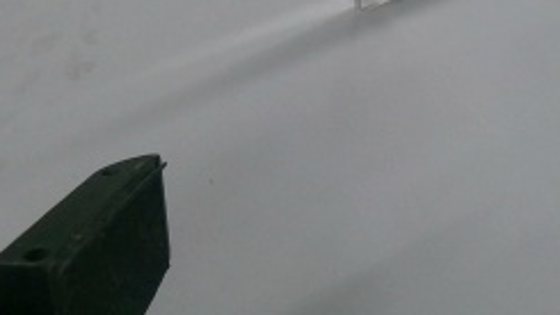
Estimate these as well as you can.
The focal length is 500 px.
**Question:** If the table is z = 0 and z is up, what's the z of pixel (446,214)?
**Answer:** Its height is 0.0 cm.

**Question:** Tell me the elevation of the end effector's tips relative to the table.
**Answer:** I'd estimate 4.9 cm.

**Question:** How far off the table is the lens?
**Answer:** The camera is at 14.4 cm.

